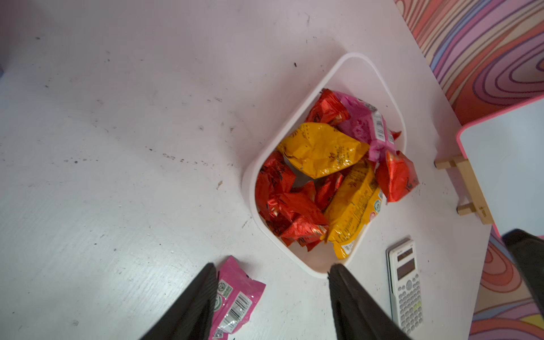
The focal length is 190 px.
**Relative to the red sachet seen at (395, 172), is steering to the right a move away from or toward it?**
toward

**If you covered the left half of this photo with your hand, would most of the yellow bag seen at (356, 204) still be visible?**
yes

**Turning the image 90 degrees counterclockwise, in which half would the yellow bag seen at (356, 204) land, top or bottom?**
top

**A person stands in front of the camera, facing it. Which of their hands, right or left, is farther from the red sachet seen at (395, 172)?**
right

